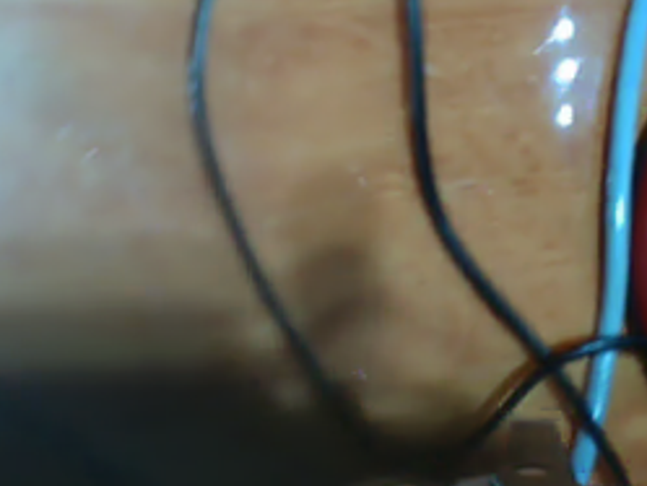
Point [406, 97] sits 13 inches from the camera.
The distance from the camera to point [520, 331] is 13 inches.
The estimated distance from point [520, 331] to point [557, 29] is 4 inches.
From where the picture was taken, point [35, 253] is about 11 inches away.
The depth of point [557, 29] is 13 inches.
Relative to the camera, point [170, 328] sits at a depth of 12 inches.
